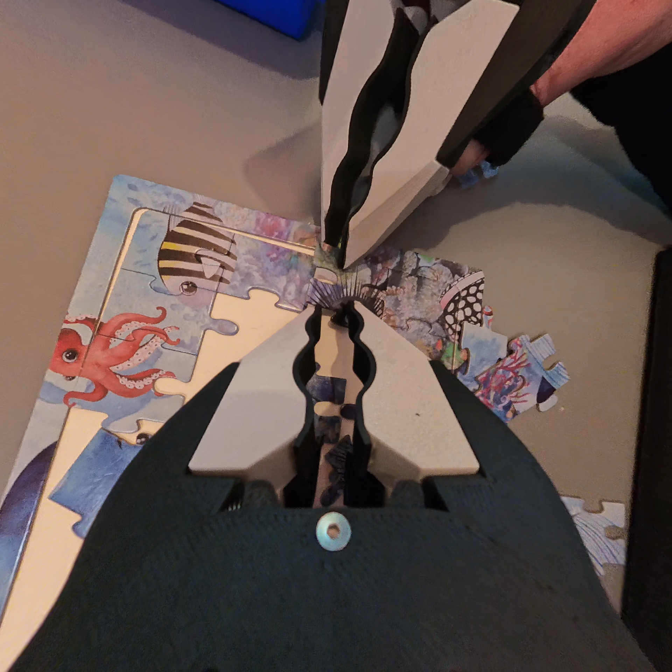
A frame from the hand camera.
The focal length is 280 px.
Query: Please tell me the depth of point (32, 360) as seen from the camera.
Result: ~12.9 centimeters.
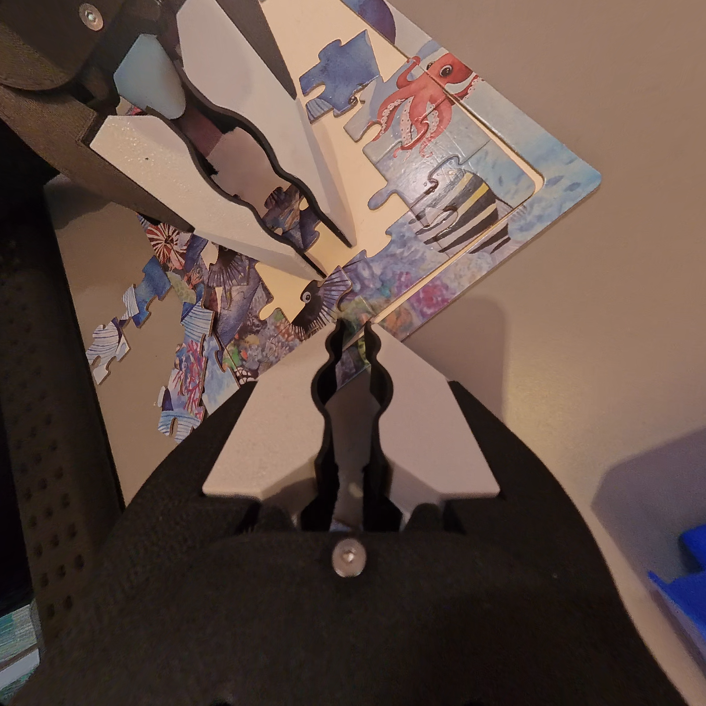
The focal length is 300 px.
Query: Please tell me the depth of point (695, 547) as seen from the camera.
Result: ~9.7 centimeters.
